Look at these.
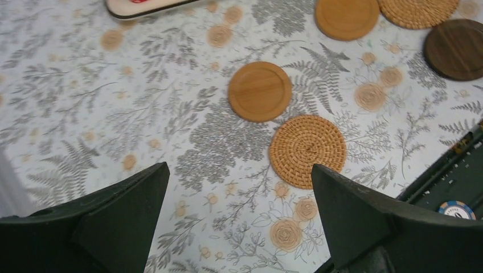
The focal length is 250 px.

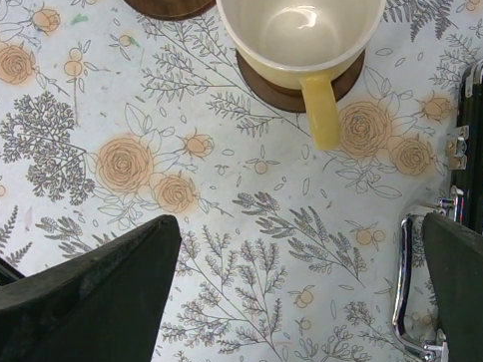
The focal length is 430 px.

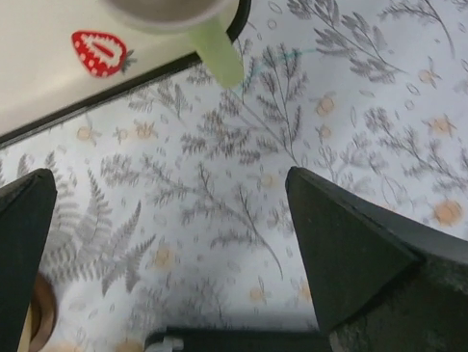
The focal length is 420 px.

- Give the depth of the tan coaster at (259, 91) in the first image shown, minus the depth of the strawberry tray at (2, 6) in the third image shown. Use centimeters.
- 7.2 centimeters.
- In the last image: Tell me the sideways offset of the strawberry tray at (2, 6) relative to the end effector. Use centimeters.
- Left: 11.2 centimeters.
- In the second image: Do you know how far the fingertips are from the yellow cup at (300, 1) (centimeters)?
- Approx. 19.9 centimeters.
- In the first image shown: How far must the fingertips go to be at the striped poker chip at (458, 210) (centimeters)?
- Approx. 29.9 centimeters.
